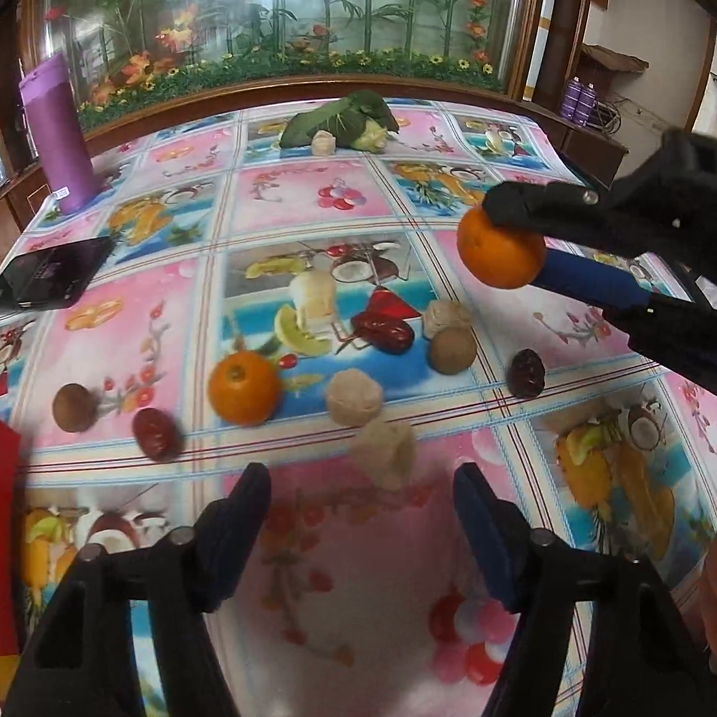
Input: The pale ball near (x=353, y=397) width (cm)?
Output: 2.4 cm wide.
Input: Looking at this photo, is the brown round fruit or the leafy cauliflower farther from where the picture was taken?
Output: The leafy cauliflower is the farther one.
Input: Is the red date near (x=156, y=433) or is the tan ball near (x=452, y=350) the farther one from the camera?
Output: The tan ball is deeper.
